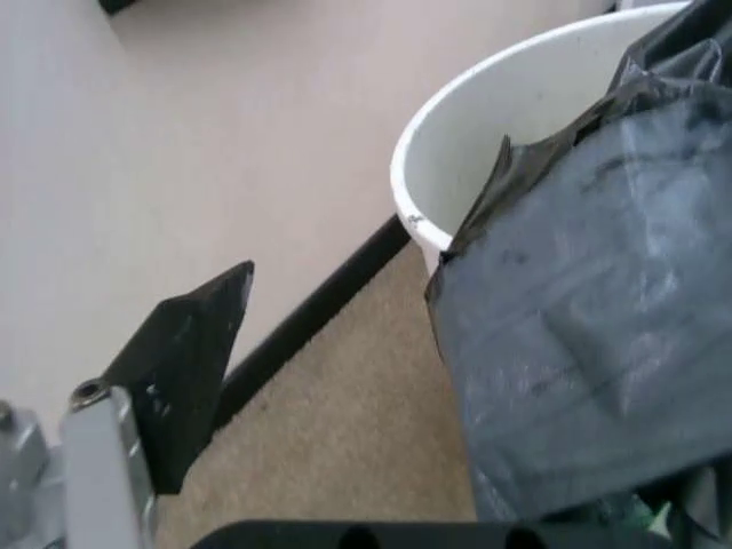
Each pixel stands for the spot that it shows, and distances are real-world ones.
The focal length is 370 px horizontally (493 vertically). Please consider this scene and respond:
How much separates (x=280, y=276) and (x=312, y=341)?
101 mm

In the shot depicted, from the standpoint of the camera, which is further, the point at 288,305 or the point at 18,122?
the point at 288,305

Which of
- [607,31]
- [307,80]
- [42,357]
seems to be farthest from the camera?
[307,80]

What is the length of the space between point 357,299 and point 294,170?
7.74 inches

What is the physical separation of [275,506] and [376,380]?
0.585ft

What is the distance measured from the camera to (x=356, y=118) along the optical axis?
56.4cm

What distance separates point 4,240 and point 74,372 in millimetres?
129

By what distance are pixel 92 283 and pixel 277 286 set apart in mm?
229

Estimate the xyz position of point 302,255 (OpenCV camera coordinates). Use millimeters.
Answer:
(-95, -24, 571)

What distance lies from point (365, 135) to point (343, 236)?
4.92 inches

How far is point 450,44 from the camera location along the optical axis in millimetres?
634

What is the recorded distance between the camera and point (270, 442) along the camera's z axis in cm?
51.0

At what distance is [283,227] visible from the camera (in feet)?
1.770

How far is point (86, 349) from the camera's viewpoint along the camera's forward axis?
1.408 ft

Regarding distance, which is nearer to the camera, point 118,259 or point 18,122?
point 18,122

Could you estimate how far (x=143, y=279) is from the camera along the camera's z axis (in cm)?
44.8

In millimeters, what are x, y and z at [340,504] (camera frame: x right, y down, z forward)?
(-28, 199, 426)

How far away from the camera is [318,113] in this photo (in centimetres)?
52.9

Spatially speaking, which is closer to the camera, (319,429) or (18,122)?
(18,122)

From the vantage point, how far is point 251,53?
1.499ft

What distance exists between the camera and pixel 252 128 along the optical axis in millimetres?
480

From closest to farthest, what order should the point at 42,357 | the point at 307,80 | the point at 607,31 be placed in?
the point at 607,31
the point at 42,357
the point at 307,80

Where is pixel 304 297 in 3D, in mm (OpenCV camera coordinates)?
(-95, 26, 591)
